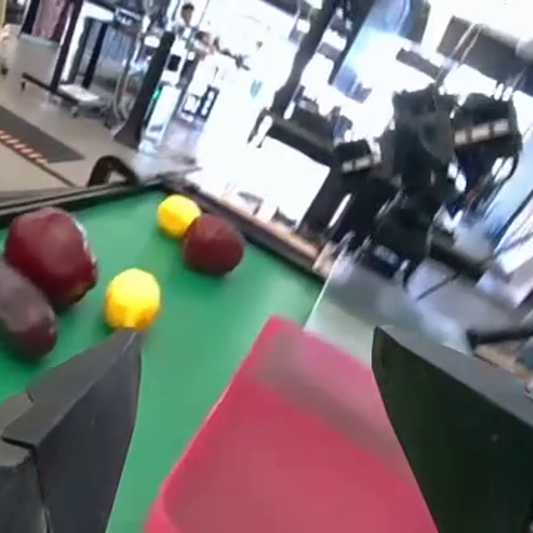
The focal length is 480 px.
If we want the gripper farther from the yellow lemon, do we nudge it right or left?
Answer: right
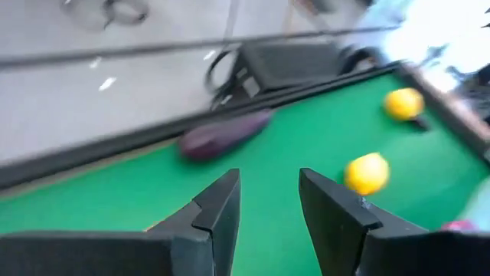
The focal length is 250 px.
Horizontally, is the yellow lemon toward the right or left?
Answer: right
